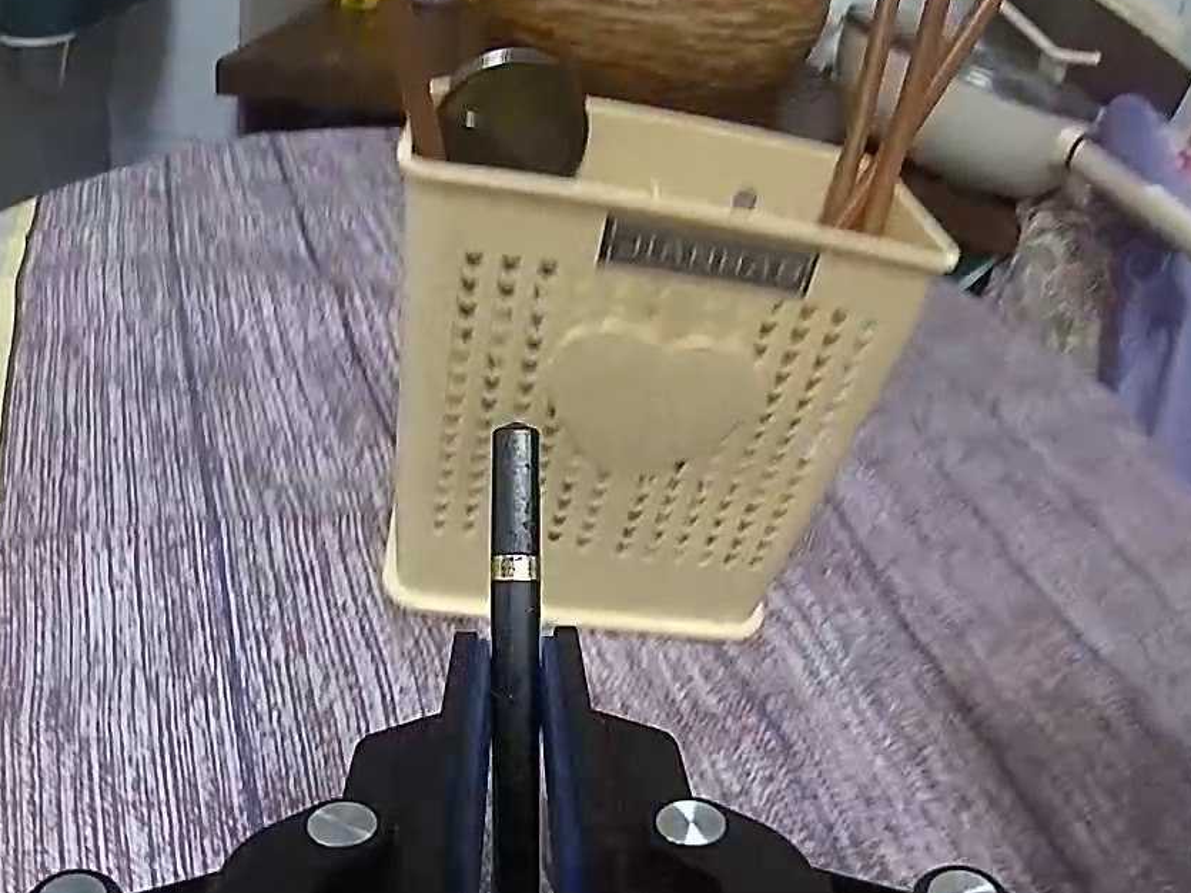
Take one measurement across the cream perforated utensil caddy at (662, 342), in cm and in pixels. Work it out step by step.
Actual size ~ 16.8 cm
Edges: (635, 630), (685, 116)
Size in pixels = sqrt((685 - 635)**2 + (630 - 116)**2) = 516 px
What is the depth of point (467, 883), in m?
0.076
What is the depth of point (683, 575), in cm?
27.7
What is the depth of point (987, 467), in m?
0.399
